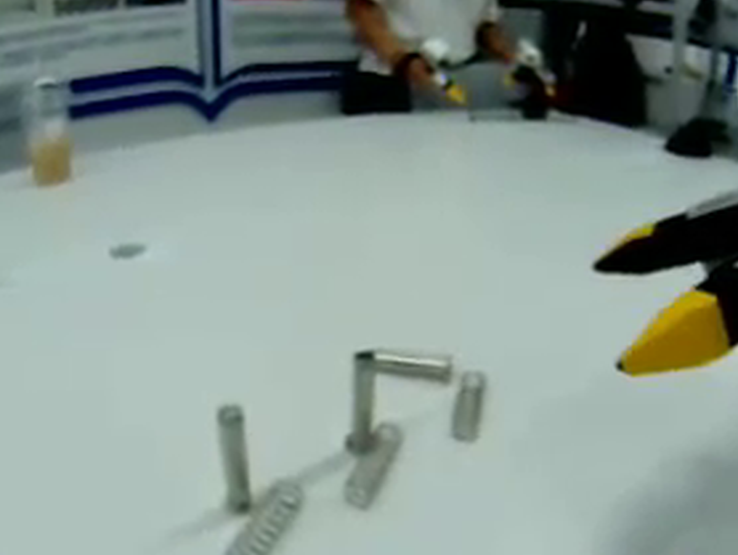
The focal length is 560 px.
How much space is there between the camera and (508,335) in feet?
1.370

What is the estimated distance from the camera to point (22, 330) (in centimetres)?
38.8

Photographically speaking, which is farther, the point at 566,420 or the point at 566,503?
the point at 566,420

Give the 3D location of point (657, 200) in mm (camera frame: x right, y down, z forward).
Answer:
(477, -132, 839)

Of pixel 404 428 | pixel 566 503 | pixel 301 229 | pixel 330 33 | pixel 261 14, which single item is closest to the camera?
pixel 566 503

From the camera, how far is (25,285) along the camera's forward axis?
0.463 metres

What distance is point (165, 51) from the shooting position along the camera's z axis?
209.0 centimetres

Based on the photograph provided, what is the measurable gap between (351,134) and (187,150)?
350 mm

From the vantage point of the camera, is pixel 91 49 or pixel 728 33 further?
pixel 728 33

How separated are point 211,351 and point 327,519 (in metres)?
0.171

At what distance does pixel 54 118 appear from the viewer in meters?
0.769

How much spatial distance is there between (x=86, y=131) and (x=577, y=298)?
2099 millimetres

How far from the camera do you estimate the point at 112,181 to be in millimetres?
796

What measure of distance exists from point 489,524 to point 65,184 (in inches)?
32.37

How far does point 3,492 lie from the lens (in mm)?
237

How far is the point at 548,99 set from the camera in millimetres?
1583

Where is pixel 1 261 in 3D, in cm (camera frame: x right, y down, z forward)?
(-39.2, -2.4, 51.2)

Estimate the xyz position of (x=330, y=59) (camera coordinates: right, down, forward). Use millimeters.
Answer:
(-168, -1070, 2617)

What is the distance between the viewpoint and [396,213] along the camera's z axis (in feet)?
2.198

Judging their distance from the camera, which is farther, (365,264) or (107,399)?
(365,264)

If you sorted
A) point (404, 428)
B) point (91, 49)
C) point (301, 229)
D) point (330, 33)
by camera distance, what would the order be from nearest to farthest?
1. point (404, 428)
2. point (301, 229)
3. point (91, 49)
4. point (330, 33)

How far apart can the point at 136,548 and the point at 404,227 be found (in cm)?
47.2

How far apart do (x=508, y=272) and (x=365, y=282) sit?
142 millimetres
